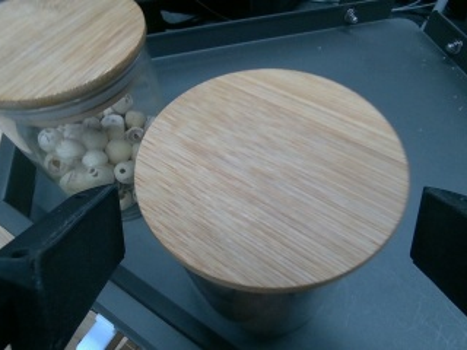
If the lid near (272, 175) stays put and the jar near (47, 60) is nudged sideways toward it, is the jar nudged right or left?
right

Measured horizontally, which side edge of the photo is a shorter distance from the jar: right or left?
left

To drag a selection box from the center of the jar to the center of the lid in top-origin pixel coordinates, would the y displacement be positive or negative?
positive

